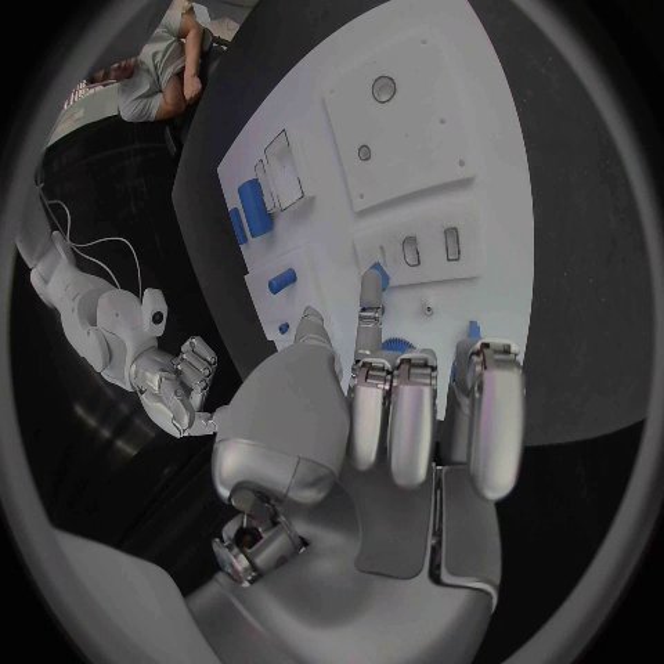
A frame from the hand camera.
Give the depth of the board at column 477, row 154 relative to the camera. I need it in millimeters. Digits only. 96
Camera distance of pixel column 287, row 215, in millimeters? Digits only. 211
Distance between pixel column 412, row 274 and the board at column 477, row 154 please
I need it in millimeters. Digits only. 104
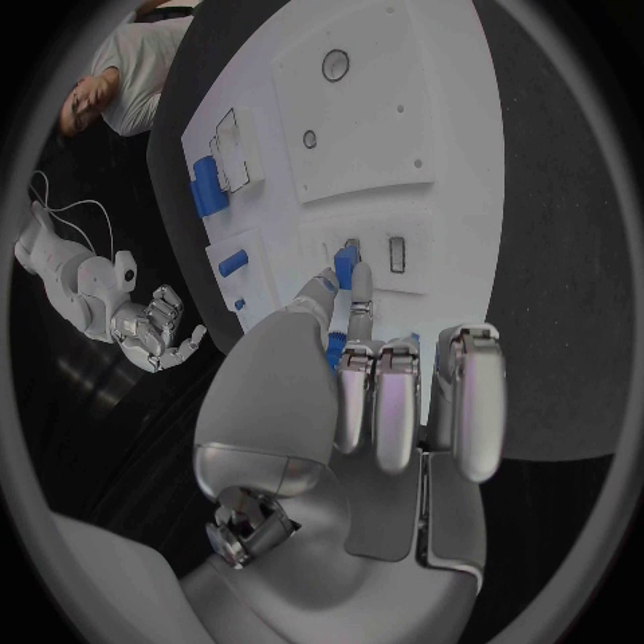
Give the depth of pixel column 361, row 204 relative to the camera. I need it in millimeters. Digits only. 129
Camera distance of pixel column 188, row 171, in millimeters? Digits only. 214
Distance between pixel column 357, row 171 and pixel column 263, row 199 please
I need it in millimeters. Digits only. 109
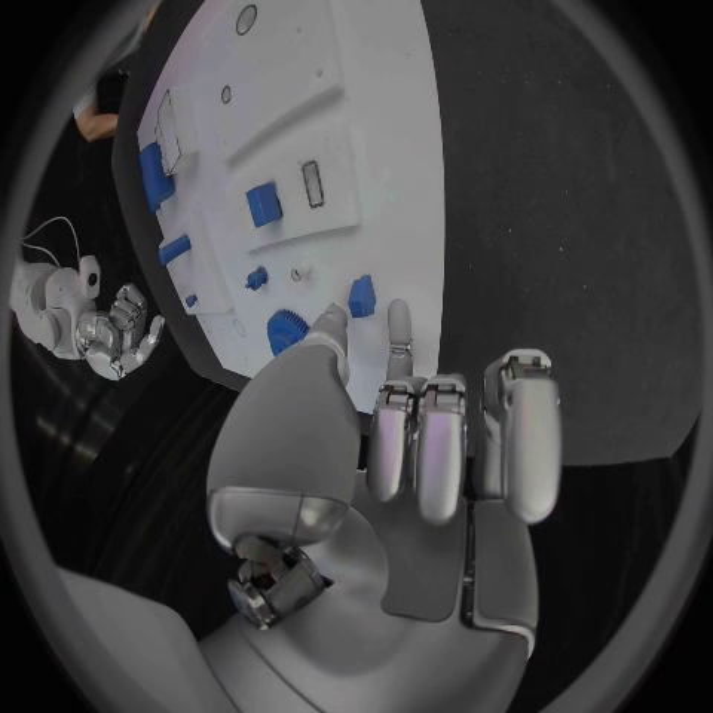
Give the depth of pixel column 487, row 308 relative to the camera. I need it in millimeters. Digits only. 119
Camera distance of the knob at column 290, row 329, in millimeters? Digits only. 181
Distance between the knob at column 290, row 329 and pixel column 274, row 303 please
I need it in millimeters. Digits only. 31
